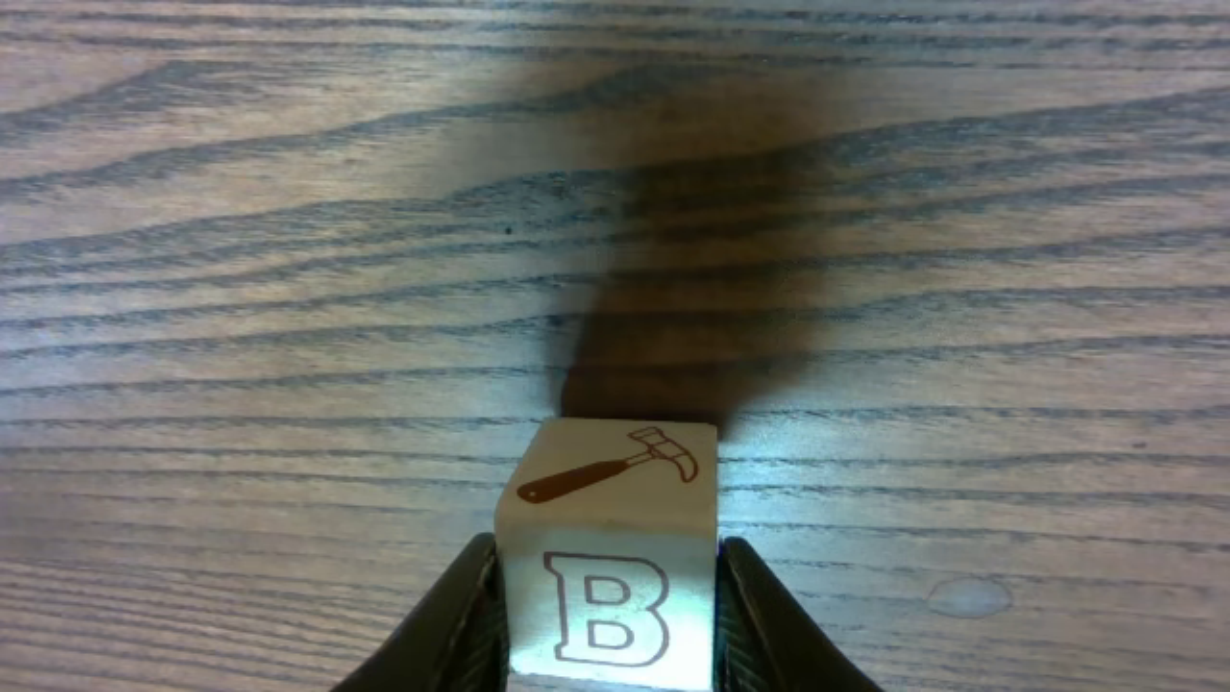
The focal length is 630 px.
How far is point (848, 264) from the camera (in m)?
0.10
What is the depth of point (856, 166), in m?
0.09
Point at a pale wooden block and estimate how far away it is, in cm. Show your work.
Position in the image: (608, 500)
Endpoints: (501, 549), (716, 557)
Size in the image = √((716 - 501)² + (557 - 549)²) = 215 px
Actual size ≈ 2.9 cm
Depth = focal length × actual size / size in the image = 630 × 2.9 / 215 = 8.5 cm
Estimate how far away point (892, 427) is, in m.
0.11
